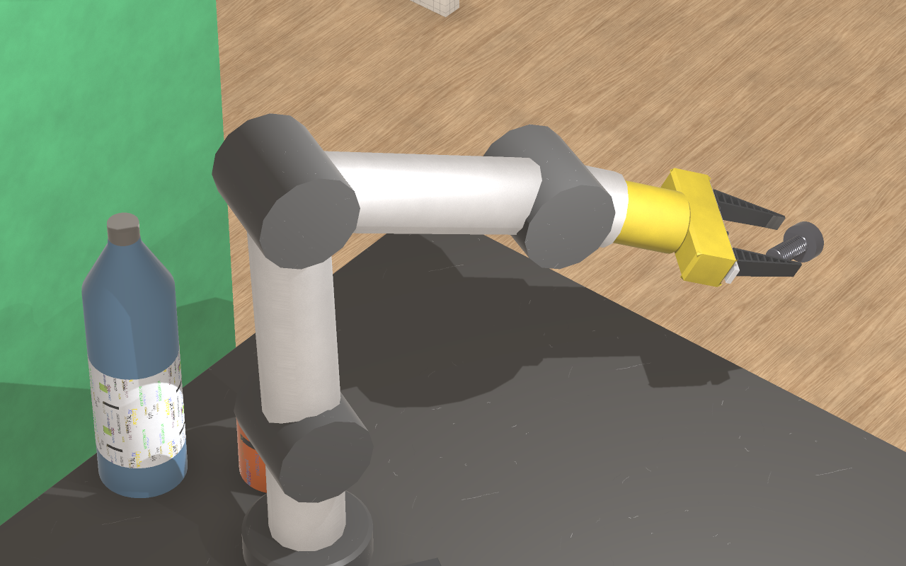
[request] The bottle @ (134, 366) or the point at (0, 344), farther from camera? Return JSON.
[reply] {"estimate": "point at (0, 344)"}
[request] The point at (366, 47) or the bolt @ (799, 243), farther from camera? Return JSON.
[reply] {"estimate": "point at (366, 47)"}
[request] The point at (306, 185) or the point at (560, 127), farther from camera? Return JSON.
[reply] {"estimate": "point at (560, 127)"}
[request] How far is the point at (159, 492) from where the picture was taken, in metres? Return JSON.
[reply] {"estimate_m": 3.31}
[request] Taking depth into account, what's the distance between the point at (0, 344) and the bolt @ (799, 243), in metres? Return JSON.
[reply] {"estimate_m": 0.92}
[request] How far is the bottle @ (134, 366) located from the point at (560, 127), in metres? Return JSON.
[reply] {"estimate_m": 1.89}
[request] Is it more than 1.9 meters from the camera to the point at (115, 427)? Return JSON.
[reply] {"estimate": true}
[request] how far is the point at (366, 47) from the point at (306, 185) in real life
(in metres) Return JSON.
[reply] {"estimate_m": 2.28}
